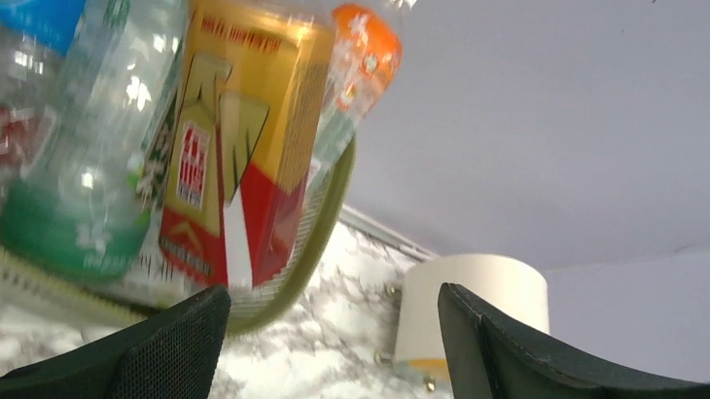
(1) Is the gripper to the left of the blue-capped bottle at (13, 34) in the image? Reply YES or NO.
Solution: NO
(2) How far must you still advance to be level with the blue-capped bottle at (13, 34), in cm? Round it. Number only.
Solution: 12
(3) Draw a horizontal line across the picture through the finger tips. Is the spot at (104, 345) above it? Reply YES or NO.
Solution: NO
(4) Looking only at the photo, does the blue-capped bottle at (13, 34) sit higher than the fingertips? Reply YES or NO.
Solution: YES
